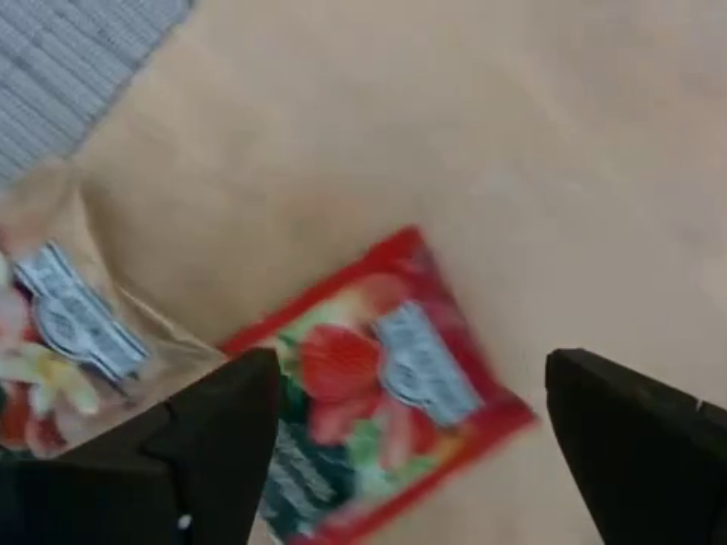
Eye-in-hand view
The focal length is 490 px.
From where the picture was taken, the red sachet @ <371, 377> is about 12.6 cm away.
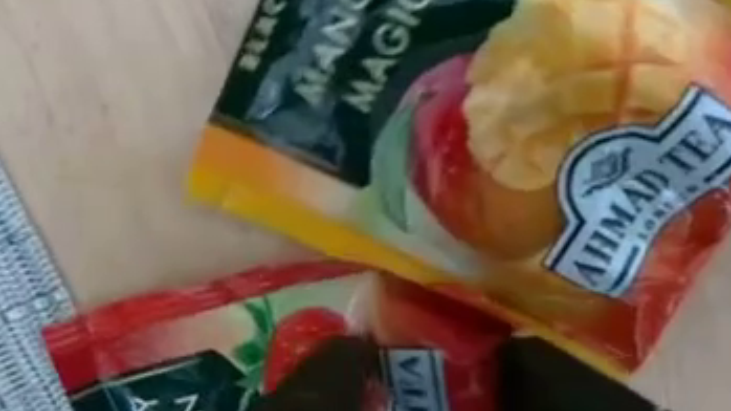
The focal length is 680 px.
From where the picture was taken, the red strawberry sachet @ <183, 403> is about 10.9 cm away.
